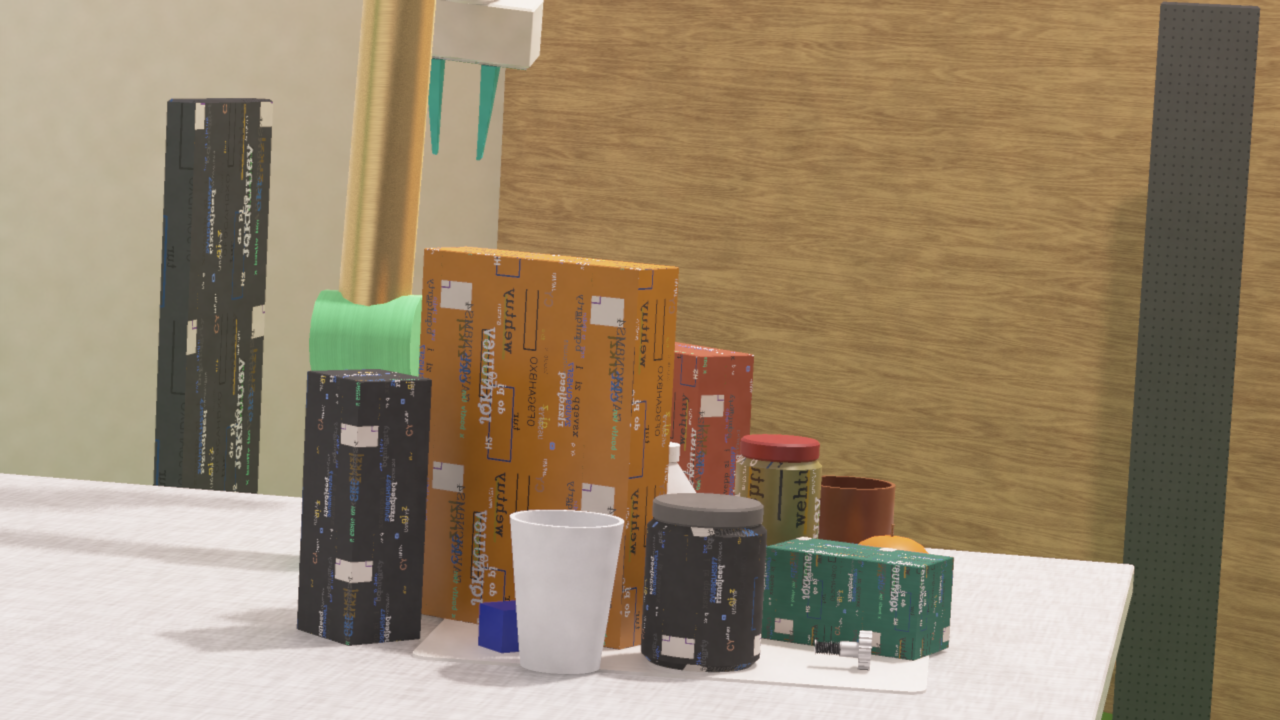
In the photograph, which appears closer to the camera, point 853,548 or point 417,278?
point 853,548

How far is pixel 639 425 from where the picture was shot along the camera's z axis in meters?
2.331

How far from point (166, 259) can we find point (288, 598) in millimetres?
1753

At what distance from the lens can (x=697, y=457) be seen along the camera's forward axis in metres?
2.619

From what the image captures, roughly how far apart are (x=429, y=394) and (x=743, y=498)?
0.249m

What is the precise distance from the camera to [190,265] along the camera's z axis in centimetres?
417.9

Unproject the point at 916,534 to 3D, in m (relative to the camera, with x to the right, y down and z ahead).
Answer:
(0.509, 0.321, 5.714)

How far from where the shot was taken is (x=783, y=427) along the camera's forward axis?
5.950 meters

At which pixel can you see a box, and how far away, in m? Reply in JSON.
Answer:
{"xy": [858, 596], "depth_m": 2.374}

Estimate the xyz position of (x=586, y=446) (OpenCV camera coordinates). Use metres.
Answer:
(-0.040, 0.065, 2.345)

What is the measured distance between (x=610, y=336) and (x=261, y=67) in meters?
3.847

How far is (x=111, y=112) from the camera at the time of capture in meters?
5.838

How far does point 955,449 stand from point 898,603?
3.303 metres

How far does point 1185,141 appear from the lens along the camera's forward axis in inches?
188.71

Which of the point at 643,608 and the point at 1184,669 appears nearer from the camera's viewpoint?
the point at 643,608

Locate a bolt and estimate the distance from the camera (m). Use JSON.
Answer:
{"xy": [849, 649], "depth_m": 2.306}

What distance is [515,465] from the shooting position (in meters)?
2.383

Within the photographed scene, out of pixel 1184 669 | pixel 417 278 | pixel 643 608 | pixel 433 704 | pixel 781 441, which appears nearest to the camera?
pixel 433 704

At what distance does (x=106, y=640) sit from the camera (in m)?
2.288
